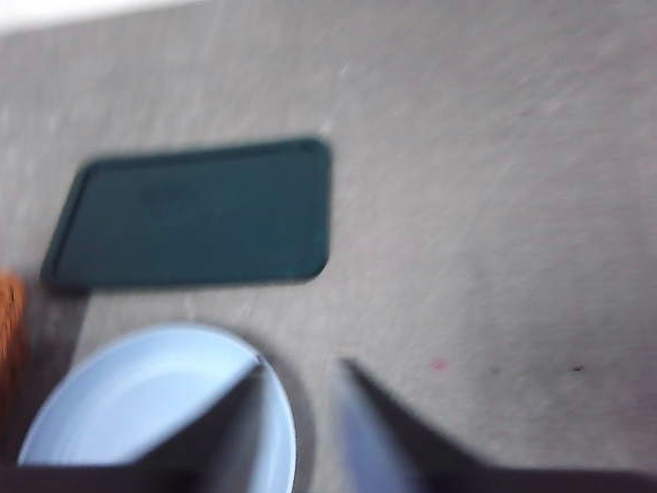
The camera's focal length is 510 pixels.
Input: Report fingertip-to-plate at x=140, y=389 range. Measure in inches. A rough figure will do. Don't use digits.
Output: Twelve inches
